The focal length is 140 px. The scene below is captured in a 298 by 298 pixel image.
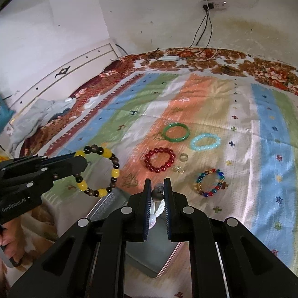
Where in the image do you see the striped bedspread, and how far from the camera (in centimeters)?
(275, 142), 27.0 centimeters

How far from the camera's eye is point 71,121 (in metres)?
0.586

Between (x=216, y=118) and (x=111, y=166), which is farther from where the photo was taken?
(x=216, y=118)

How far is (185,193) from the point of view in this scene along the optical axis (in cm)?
25.9

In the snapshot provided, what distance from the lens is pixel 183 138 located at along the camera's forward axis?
0.362m

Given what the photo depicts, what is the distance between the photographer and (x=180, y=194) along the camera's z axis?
0.097 metres

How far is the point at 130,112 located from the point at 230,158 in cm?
36.9

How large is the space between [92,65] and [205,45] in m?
0.913

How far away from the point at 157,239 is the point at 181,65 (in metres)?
0.913

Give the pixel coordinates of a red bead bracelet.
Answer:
(147,157)

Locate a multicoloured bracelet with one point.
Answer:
(208,193)

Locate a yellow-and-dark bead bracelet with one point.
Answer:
(114,173)

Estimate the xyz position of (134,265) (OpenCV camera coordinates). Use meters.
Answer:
(-0.030, 0.199, 0.179)

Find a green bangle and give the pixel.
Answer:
[175,139]

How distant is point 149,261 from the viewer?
0.182m

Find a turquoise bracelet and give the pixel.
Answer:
(202, 149)

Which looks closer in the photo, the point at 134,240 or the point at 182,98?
the point at 134,240

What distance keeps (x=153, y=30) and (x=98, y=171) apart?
3.790ft

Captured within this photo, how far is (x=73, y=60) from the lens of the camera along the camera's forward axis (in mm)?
839

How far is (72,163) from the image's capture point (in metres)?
0.133

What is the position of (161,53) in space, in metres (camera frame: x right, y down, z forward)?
(0.084, -0.756, 0.929)

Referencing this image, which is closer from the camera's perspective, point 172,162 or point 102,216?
point 102,216

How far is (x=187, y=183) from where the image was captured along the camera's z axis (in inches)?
10.74
